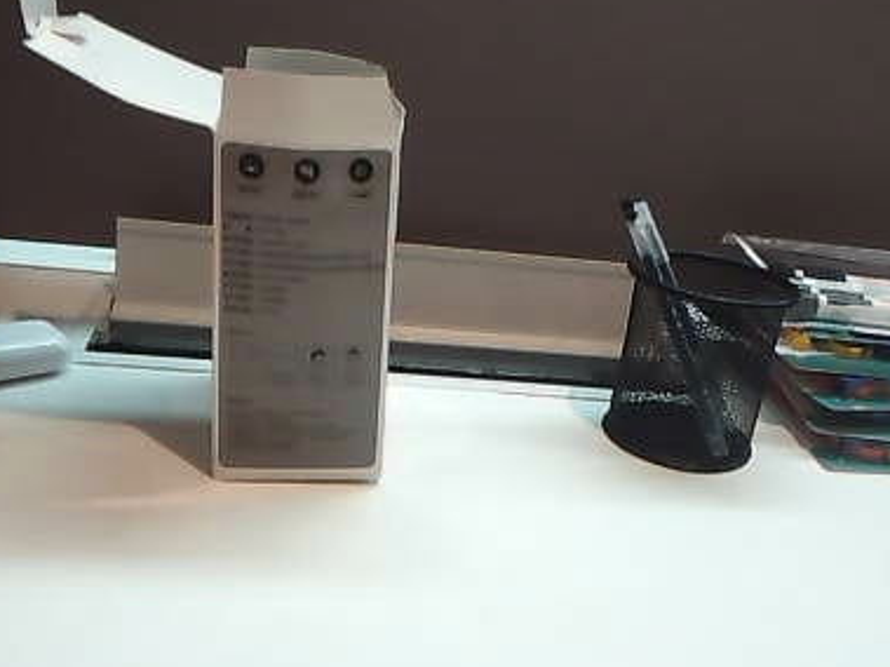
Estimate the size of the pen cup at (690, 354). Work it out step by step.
Actual span ~ 12.5 cm
Endpoints: (660, 464), (719, 256)
Span in pixels = sqrt((719 - 660)**2 + (464 - 256)**2) = 216 px
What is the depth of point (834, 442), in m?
0.608
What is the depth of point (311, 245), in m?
0.461
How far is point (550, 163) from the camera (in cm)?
72.3
